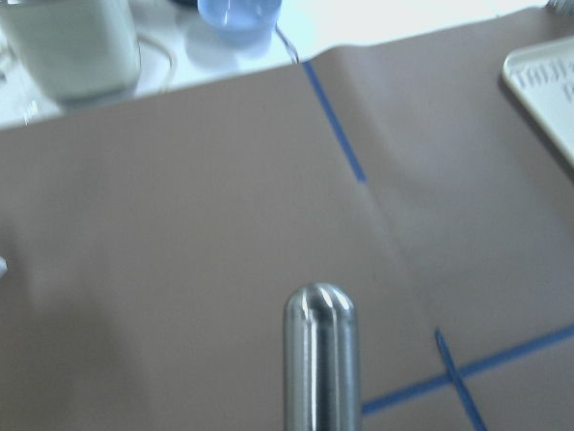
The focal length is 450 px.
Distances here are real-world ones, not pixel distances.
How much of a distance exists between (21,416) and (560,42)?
2.429 ft

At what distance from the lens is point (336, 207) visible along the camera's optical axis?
18.77 inches

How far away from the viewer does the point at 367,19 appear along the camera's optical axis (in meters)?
0.81

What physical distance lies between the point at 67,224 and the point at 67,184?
53 millimetres

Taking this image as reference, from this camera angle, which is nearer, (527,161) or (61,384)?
(61,384)

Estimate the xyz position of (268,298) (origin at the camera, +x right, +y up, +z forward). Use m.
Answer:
(-0.017, -0.078, 0.425)

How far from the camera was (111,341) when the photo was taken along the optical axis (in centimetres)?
40.5

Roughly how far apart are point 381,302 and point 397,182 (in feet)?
0.47

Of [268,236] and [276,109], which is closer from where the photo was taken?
[268,236]

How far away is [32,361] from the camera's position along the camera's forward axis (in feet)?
1.30

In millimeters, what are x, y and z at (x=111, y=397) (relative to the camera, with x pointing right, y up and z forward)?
(-149, -154, 380)

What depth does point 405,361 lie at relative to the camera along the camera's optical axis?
394 mm

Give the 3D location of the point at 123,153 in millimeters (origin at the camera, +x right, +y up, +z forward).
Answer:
(-186, 71, 514)

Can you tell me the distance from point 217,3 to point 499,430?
2.262 ft

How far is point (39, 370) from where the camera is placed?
391 millimetres

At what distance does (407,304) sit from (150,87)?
1.661ft

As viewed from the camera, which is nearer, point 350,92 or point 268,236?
point 268,236

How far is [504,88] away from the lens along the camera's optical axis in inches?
22.30

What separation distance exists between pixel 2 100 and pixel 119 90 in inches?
6.43

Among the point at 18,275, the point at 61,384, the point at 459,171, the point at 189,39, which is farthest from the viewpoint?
the point at 189,39

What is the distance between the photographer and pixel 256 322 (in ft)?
1.35

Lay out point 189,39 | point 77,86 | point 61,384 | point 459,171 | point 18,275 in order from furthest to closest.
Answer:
point 189,39 → point 77,86 → point 459,171 → point 18,275 → point 61,384

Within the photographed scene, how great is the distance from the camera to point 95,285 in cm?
43.2
